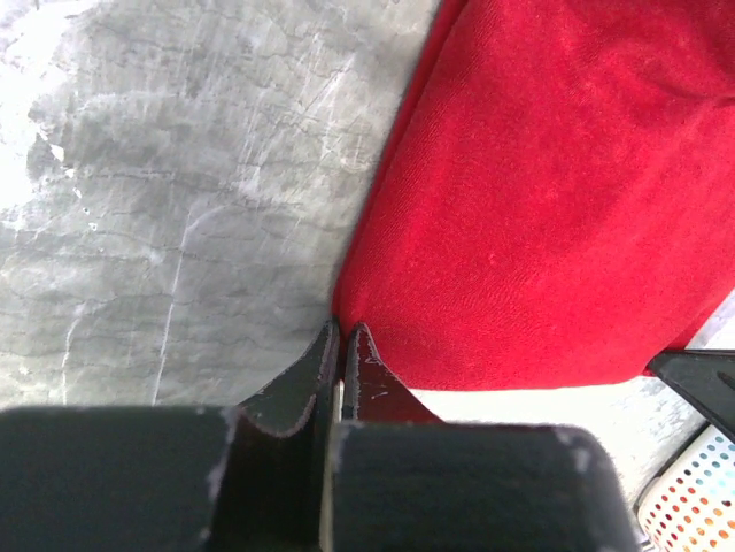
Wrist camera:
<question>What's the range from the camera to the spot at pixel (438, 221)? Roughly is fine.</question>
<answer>0.15m</answer>
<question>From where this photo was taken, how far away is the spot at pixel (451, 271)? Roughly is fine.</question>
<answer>0.16m</answer>
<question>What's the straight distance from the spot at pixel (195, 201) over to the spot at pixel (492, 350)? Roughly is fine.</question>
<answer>0.13m</answer>
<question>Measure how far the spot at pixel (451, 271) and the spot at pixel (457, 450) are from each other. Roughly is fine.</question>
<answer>0.13m</answer>
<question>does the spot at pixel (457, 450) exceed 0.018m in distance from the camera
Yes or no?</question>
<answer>yes</answer>
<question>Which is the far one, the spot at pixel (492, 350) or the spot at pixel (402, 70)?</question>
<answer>the spot at pixel (492, 350)</answer>
